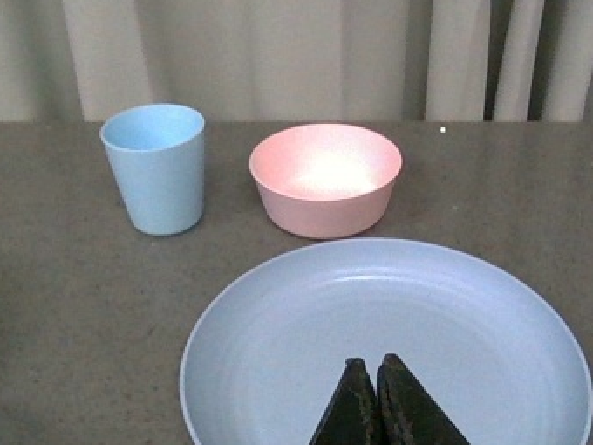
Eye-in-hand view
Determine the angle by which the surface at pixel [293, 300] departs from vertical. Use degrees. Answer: ~62 deg
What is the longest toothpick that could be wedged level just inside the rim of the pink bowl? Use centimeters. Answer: ~11.0 cm
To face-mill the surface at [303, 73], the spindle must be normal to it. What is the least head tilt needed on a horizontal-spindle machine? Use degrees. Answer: ~6 deg
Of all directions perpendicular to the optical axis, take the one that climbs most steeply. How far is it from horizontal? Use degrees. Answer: ~56 deg
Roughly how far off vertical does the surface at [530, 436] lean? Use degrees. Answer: ~76 deg
